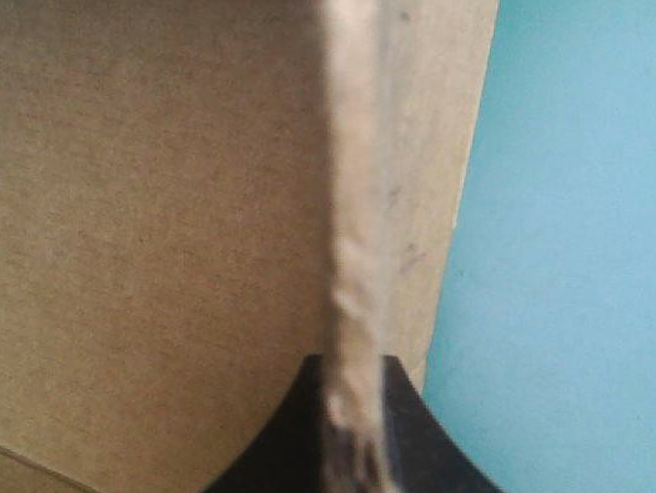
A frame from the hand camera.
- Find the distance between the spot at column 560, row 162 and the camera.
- 0.302 meters.
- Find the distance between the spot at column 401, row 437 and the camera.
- 0.089 meters.
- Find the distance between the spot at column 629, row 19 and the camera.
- 0.320 meters.
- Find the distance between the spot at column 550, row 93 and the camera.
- 0.314 meters.
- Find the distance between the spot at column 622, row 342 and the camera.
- 0.272 meters.
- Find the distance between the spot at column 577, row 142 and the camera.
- 0.304 meters.
